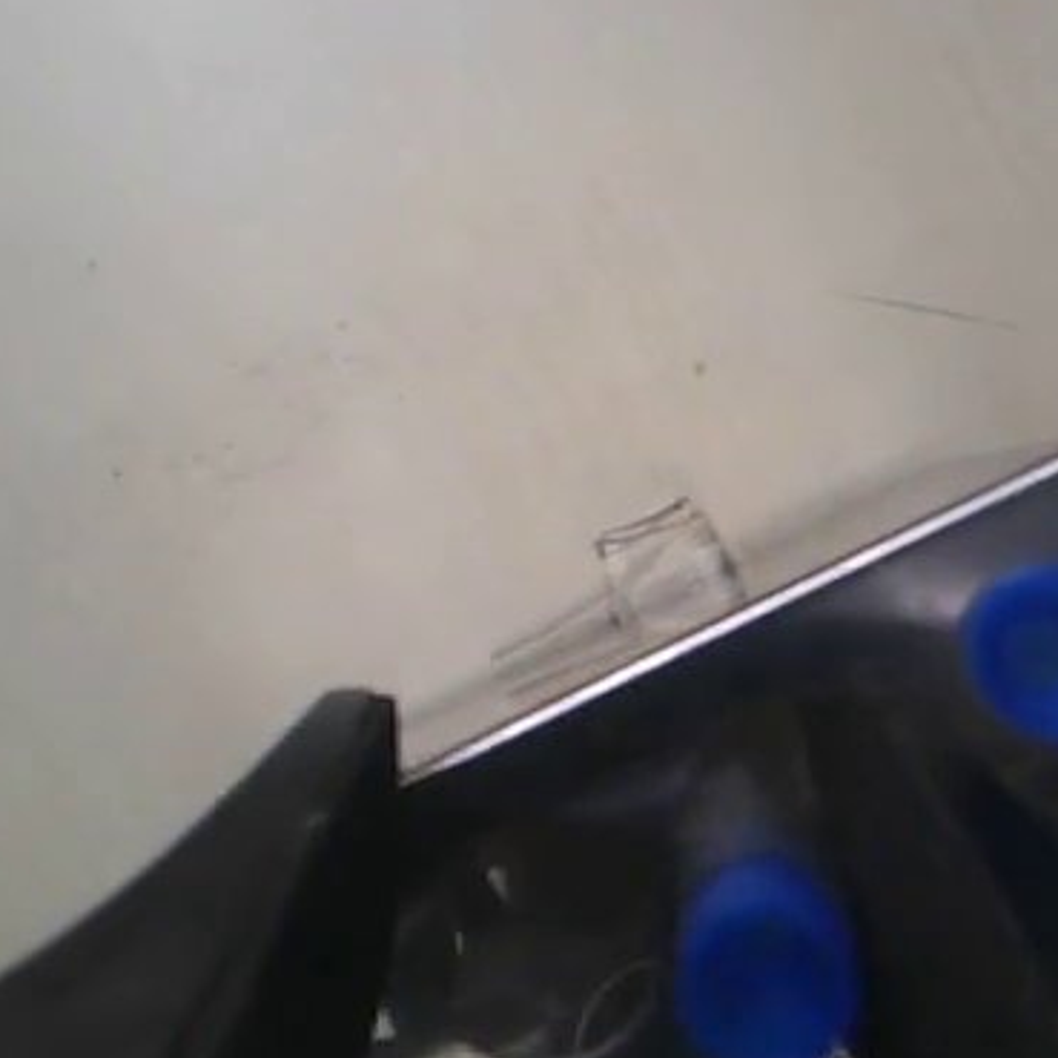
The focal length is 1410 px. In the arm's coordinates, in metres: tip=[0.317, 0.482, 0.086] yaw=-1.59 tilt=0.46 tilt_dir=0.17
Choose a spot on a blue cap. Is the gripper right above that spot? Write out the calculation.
Blue cap: pixel (764, 987)
Going straight down, the gripper lands at: (624, 776)
Offset right in the picture ≈ 0.012 m
Offset up in the picture ≈ -0.007 m
Picture right, in the arm's axes = (cos(yaw), sin(yaw)) = (cos(-1.59), sin(-1.59)) = (-0.019, -1.000)
Picture up, in the arm's axes = (-sin(yaw), cos(yaw)) = (1.000, -0.019)
Move = offset right · picture right + offset up · picture up = 0.012 · (-0.019, -1.000) + (-0.007) · (1.000, -0.019) = (-0.007, -0.012) m
New position = tip + move = (0.317, 0.482) + (-0.007, -0.012) = (0.310, 0.470) m
Distance to move = √((-0.007)² + (-0.012)²) = 0.014 m
Lined up (within 0.02 m)? 0.014 < 0.02, so yes
